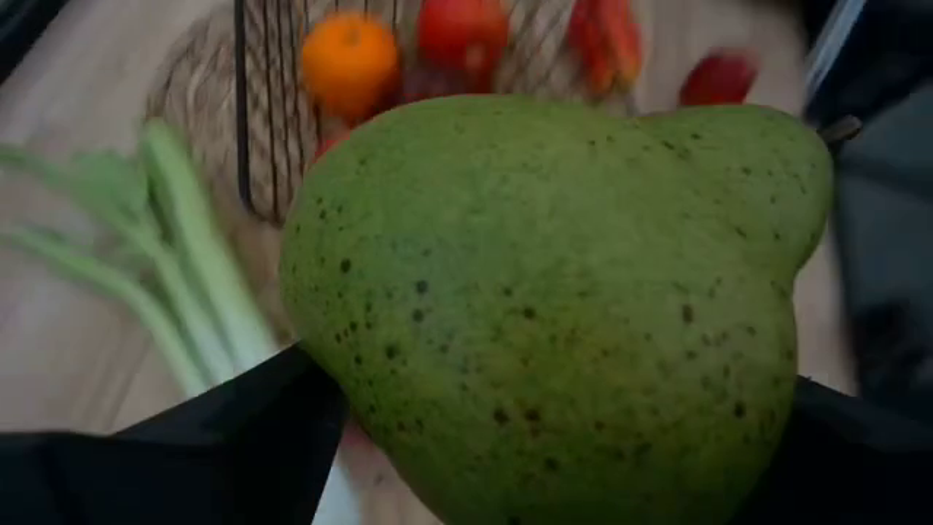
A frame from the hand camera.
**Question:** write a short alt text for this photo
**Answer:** a gripper holds a piece of produce up close above a wooden table with other fruit and veg blurred behind it.

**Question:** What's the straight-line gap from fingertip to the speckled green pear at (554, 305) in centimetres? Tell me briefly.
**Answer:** About 5.1cm straight-line.

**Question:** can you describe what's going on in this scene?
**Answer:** a big green fruit with dark specks fills most of the view, with dark gripper fingers on either side of it. behind it, out of focus, is a light wooden surface with a leafy green-and-white stalk on the left. near the top there's a dark wire rack, something round and orange, and a few red items.

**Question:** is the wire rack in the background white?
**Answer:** no, it's black

